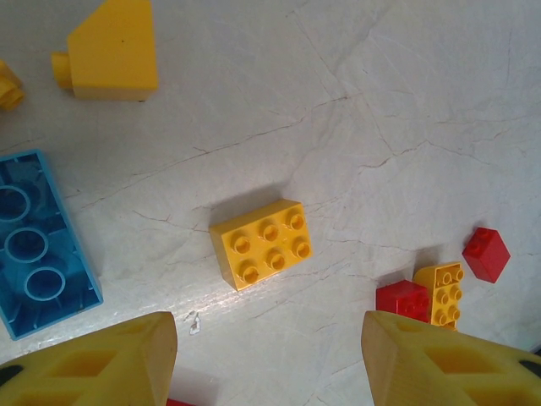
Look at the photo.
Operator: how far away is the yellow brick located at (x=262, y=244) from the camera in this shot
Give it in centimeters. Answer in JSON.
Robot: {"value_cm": 16.8}
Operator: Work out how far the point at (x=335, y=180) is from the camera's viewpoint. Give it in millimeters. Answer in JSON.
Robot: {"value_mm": 210}
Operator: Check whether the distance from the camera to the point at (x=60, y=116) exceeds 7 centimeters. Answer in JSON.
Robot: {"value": true}
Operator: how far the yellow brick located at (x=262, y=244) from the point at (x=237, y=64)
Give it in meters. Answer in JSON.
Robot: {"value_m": 0.093}
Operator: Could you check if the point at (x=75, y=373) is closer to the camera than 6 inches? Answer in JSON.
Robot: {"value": true}
